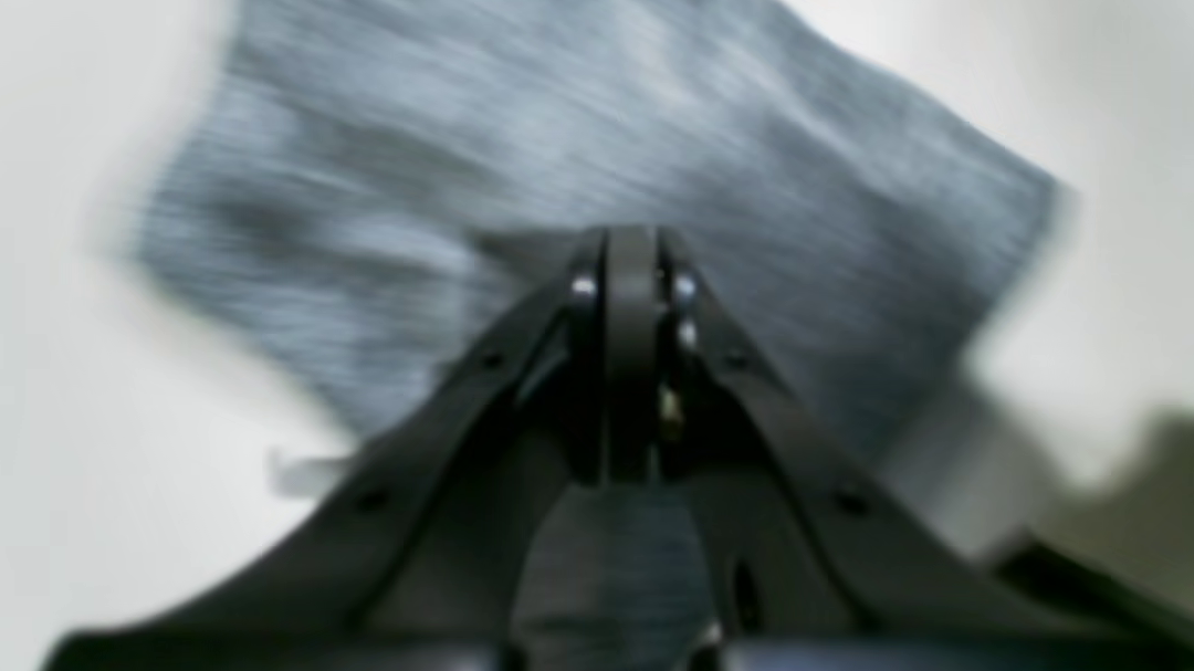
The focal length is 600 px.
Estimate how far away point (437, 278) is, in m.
0.184
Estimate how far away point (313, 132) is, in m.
0.188
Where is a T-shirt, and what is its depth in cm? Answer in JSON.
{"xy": [596, 140], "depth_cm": 18.4}
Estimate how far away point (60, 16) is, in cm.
20.2
